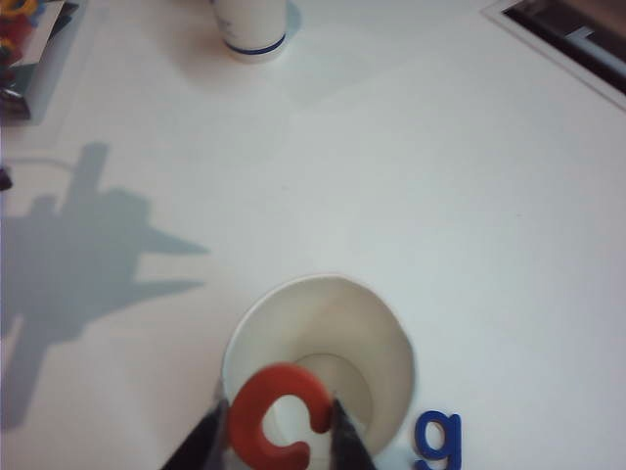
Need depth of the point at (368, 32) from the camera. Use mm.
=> 401 mm.
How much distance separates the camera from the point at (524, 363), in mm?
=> 248 mm.
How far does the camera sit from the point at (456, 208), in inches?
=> 11.9 in.
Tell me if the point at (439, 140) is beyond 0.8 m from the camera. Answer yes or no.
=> No.
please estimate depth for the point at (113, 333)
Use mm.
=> 259 mm.
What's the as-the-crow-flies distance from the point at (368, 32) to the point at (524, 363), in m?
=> 0.303 m.
